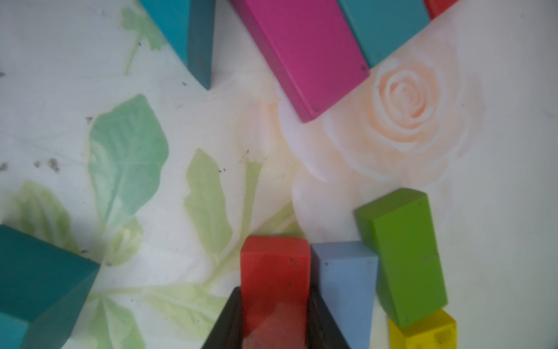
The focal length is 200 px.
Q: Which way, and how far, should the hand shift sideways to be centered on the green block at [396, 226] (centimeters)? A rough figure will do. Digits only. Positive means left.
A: -6
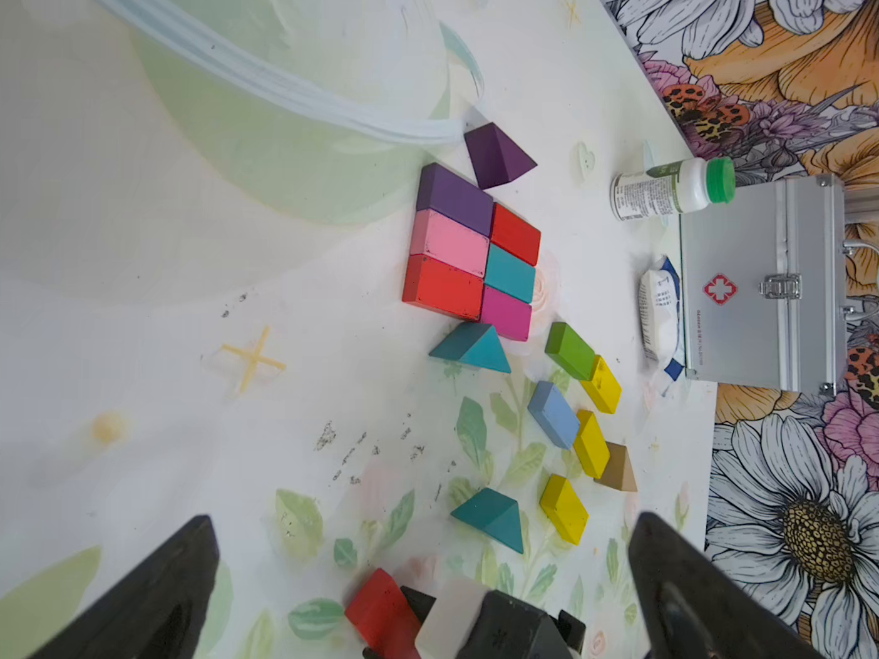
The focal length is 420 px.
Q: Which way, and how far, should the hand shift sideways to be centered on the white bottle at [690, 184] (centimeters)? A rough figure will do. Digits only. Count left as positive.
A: -26
